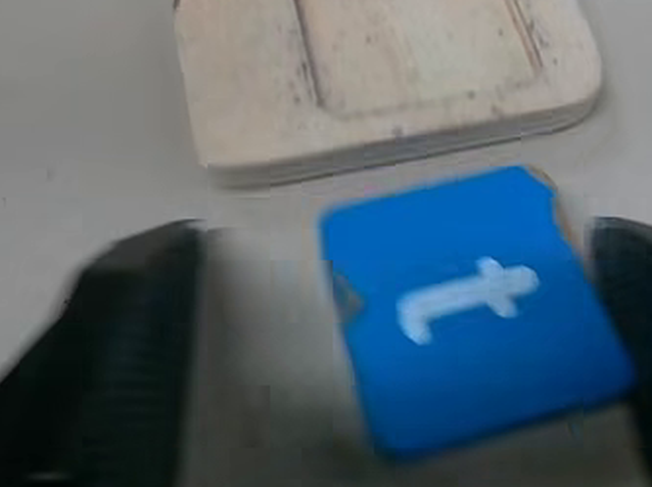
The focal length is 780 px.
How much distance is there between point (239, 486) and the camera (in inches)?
3.58

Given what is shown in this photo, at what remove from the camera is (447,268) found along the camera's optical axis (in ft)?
0.302

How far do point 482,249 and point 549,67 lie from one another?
1.25 inches

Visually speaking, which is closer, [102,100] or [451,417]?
[451,417]

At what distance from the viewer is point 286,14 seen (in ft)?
0.368

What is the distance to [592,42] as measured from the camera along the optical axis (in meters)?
0.108

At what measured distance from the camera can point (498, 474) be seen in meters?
0.090

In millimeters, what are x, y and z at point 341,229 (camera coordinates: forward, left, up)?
(96, -2, 2)

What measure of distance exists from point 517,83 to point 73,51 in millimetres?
66

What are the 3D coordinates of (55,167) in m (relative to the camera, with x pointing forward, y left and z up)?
(0.108, 0.038, 0.011)

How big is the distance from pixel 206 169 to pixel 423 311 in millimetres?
36

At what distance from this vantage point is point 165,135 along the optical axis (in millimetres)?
109

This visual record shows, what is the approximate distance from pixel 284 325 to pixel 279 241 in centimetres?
1.1

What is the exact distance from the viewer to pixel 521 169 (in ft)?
0.319

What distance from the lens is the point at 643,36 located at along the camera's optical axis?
0.112m

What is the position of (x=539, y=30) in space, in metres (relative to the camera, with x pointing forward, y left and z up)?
(0.110, -0.031, 0.031)

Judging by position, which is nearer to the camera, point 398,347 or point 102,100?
point 398,347

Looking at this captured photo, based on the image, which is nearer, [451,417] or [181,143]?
[451,417]

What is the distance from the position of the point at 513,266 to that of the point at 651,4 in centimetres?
5.2

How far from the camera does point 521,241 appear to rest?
0.093 m
